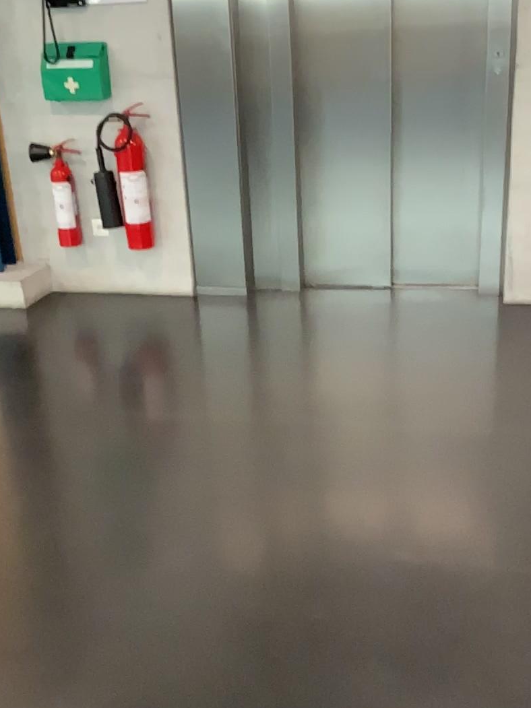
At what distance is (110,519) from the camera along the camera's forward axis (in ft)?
10.7

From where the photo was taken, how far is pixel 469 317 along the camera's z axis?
4976 mm

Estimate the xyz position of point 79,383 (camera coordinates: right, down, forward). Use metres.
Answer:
(-0.75, 0.12, 4.40)

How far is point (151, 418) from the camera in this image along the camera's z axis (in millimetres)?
3998

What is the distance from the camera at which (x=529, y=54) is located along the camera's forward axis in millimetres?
4762

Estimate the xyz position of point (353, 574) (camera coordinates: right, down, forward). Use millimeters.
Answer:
(238, 601, 2886)

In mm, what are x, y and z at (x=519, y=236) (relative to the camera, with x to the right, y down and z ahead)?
(1179, -540, 5031)

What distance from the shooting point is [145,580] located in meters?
2.92

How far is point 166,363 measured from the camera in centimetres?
456

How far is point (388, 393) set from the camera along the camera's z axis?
411 cm

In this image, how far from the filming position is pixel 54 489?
3.48 meters

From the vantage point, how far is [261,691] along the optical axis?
7.95 feet
